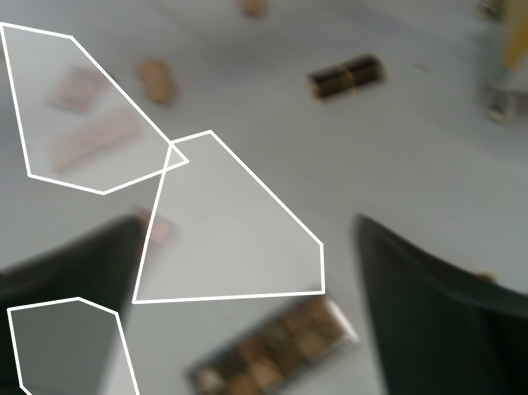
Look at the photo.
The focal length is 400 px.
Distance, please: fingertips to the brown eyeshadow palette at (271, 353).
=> 0.203 metres
